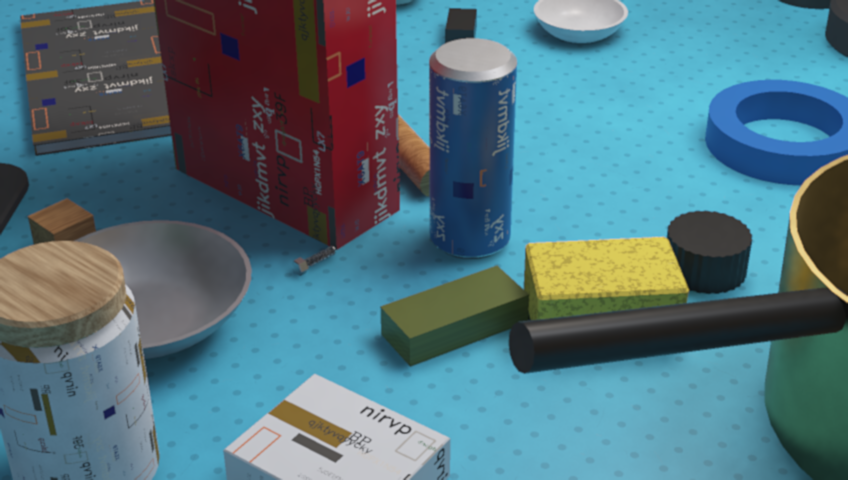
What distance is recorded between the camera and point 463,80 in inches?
29.90

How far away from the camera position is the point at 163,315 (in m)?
0.781

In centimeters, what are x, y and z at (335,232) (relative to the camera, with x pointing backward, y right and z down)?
(-83.6, -5.7, -0.5)

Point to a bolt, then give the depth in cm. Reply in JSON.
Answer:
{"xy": [308, 262], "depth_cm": 82.3}

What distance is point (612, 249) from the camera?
2.532 ft

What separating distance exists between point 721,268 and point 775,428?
0.415 feet

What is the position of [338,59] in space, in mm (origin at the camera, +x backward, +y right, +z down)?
(-775, -51, -108)

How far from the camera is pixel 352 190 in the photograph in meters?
0.833

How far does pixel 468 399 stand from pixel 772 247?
9.84 inches

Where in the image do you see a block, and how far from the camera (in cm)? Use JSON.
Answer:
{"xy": [460, 24], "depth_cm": 109.0}

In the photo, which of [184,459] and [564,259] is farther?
[564,259]

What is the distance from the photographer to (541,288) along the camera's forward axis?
2.428 ft

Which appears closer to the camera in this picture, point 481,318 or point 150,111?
point 481,318

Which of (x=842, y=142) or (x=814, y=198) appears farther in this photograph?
(x=842, y=142)

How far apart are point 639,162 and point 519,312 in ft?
0.703

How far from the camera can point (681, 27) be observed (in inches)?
44.16

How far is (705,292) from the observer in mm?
802

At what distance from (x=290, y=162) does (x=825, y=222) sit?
1.087 ft

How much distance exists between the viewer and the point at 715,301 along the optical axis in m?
0.586
